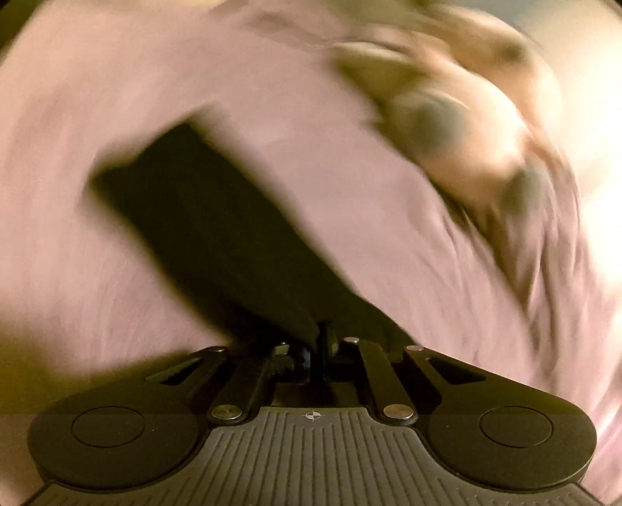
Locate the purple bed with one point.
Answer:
(58, 233)

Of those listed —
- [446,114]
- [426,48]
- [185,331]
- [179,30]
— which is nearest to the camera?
[185,331]

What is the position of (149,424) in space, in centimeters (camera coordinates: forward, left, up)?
(5.2, 3.7, -3.8)

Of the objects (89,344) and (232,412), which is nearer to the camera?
(232,412)

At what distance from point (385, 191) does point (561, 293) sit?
443 mm

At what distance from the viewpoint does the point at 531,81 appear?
0.347 m

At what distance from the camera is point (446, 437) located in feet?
0.162

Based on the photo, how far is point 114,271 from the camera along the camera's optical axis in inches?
4.47

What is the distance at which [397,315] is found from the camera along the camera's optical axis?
22.0 cm

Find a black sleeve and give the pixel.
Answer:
(210, 233)

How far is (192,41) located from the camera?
243mm

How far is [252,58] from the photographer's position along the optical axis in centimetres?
29.6

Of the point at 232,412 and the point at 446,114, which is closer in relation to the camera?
the point at 232,412

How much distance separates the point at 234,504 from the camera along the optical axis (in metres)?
0.035

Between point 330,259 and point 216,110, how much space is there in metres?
0.152

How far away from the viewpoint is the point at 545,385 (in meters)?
0.375

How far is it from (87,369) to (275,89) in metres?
0.311

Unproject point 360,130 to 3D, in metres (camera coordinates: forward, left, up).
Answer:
(0.360, -0.065, 0.170)

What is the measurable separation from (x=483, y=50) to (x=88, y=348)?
24.28 inches
